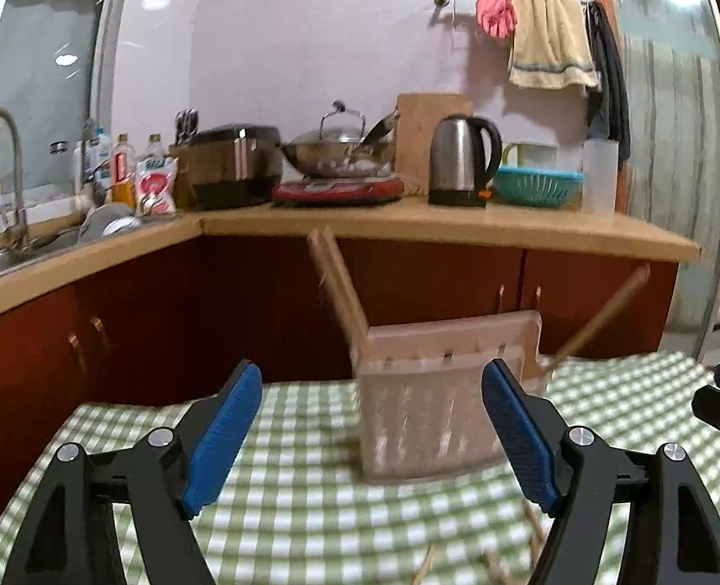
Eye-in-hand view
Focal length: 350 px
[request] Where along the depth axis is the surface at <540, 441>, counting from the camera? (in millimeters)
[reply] about 73 mm
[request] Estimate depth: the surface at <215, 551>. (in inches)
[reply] about 8.7 in
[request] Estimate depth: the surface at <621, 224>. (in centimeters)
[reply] about 63.9 cm
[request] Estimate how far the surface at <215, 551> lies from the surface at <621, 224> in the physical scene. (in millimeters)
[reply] about 912 mm
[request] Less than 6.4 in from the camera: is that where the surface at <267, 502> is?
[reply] no
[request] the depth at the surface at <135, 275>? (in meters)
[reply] about 0.604 m
